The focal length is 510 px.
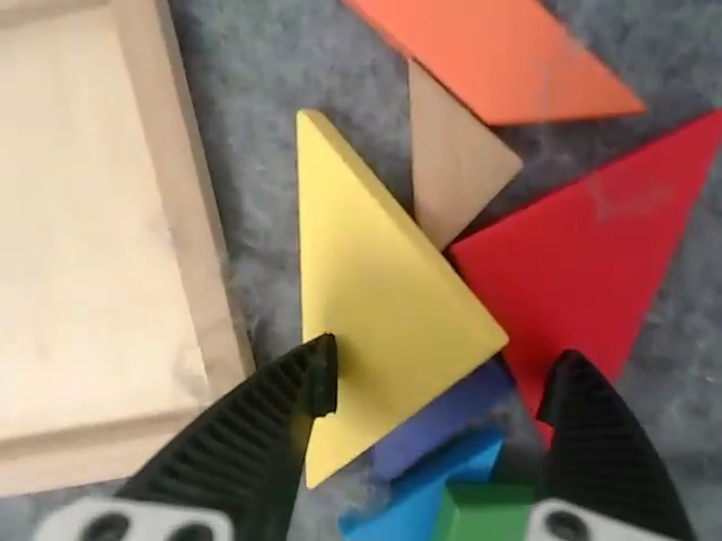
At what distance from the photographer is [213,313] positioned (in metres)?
0.126

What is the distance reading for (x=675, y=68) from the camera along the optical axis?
11.9 cm

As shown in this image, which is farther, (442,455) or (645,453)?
(442,455)

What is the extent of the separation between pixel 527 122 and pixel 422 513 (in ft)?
0.335

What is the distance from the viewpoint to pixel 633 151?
12.3 cm

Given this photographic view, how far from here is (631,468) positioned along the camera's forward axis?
8.2 cm

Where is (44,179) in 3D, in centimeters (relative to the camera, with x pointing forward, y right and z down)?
(13.0, -7.8, -2.1)

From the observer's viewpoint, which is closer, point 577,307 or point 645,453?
point 645,453

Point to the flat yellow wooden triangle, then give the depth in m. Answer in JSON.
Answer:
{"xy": [372, 293], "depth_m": 0.114}

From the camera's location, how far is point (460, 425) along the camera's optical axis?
0.131 metres

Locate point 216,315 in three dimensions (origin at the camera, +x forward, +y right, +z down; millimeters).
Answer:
(126, -34, 13)

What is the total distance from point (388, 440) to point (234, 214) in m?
0.071

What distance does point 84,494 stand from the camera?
148mm

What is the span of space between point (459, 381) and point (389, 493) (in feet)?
0.121

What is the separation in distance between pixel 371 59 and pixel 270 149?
3.3 centimetres

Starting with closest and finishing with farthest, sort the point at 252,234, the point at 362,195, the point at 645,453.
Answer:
the point at 645,453 < the point at 362,195 < the point at 252,234

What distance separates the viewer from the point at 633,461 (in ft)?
0.274

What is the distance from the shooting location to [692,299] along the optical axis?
0.129 metres
